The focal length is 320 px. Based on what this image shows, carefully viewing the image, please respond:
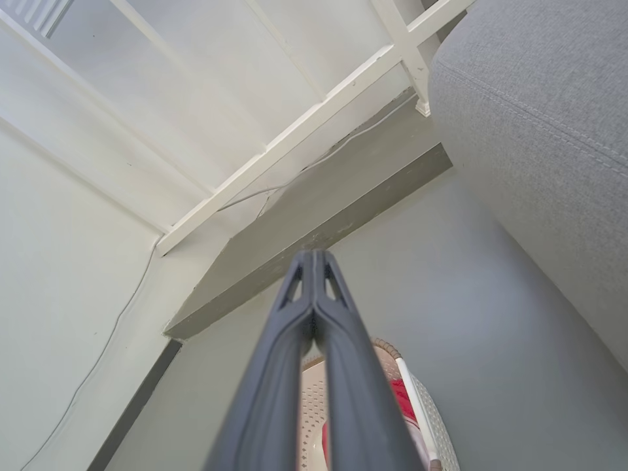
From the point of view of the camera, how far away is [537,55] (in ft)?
0.87

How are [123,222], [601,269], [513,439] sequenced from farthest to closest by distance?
[123,222], [513,439], [601,269]

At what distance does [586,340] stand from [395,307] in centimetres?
27.7

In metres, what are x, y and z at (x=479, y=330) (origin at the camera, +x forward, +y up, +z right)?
(0.491, -0.142, 0.251)

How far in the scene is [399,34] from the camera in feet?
2.20

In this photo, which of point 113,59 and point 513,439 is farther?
point 113,59

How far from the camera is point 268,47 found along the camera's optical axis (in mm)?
848

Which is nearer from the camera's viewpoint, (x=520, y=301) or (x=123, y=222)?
(x=520, y=301)

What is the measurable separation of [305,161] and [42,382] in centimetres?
95.8

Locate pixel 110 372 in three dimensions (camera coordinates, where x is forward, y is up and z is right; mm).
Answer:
(906, -397, -586)

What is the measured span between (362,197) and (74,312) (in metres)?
0.82

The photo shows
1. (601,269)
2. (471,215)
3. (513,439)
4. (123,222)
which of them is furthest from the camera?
(123,222)

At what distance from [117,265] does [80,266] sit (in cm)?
9.0

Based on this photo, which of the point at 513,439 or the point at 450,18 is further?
the point at 450,18

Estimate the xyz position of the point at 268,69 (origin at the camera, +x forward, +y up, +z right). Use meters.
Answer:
(0.882, 0.462, -0.123)

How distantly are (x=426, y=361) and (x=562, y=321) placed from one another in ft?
0.63

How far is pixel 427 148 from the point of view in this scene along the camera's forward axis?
2.311ft

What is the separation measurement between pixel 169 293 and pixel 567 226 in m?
1.00

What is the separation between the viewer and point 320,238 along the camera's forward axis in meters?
0.82

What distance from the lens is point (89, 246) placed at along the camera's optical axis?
84.6 cm

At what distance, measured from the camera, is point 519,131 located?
0.27m

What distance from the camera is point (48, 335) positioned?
0.80 m

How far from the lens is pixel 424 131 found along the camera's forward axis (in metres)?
0.75
